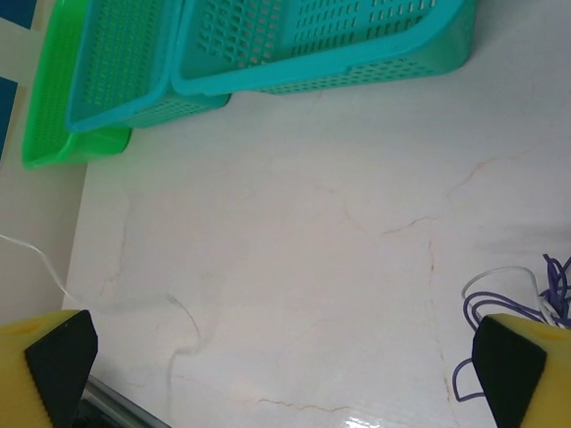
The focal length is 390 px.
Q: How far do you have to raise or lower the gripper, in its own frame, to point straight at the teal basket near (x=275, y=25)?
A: 48 mm up.
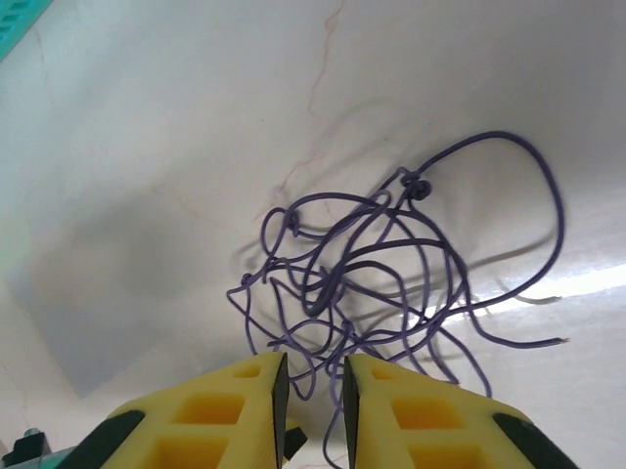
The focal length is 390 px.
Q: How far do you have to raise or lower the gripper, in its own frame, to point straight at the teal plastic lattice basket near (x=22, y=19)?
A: 82 mm up.
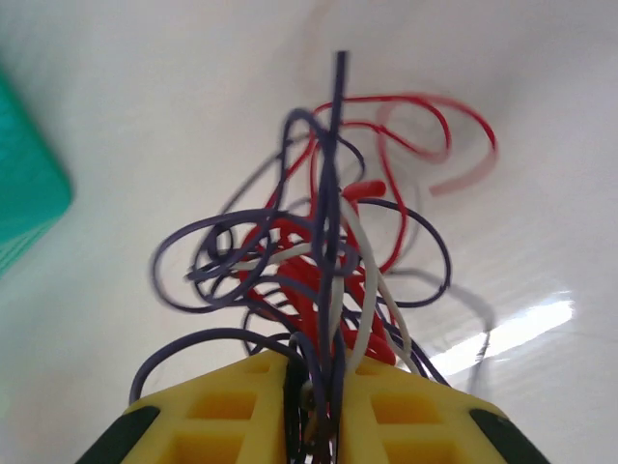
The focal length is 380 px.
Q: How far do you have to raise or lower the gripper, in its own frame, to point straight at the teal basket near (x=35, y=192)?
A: 2 mm up.
